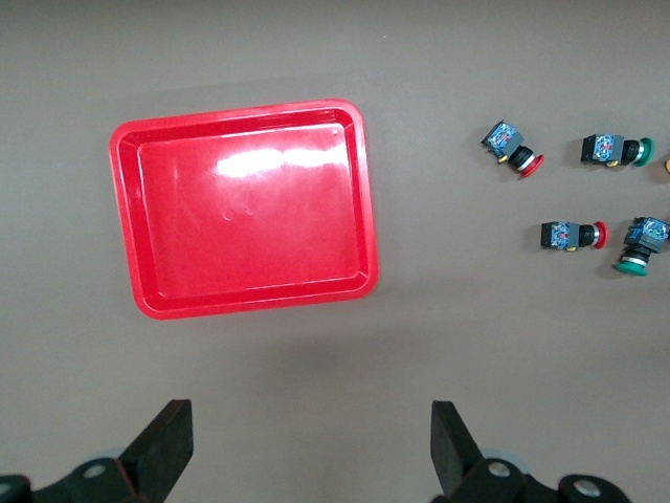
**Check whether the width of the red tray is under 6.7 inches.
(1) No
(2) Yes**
(1)

